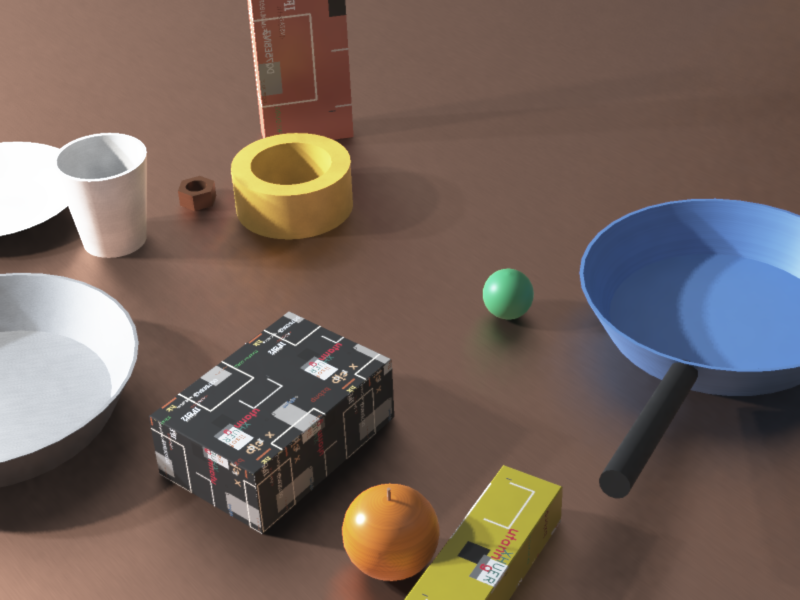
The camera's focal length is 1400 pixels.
From the lens, the box at pixel [273, 419] is about 3.3 ft away.
The distance from the camera to the spot at [482, 533] is 3.1 ft.
Measured point to point, the box at pixel [273, 419] and the nut at pixel [197, 193] are 1.3 ft apart.
The nut at pixel [197, 193] appears at a camera distance of 4.4 ft.
The camera is separated from the cup at pixel [109, 200] by 4.0 ft.
The z-distance from the camera to the spot at [70, 294] is 3.9 ft.
As the crow flies, the cup at pixel [109, 200] to the spot at [335, 432] is 1.1 ft.
